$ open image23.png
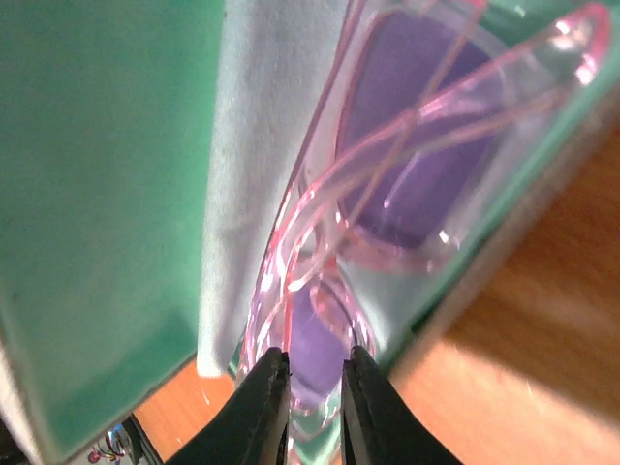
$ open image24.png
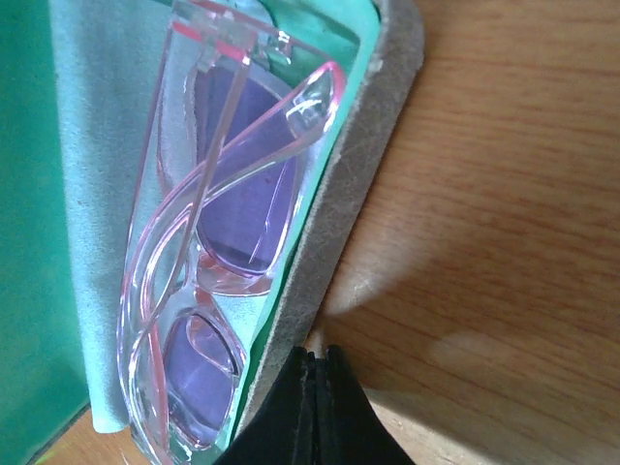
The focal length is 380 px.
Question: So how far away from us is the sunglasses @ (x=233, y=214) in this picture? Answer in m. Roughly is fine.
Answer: ~0.09 m

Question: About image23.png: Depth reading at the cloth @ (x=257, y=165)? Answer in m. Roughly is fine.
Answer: ~0.10 m

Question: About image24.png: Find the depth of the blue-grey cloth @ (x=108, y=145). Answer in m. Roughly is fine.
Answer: ~0.10 m

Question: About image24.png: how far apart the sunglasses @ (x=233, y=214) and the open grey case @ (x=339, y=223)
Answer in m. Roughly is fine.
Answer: ~0.03 m

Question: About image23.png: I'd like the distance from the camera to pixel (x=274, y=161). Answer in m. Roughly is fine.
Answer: ~0.10 m

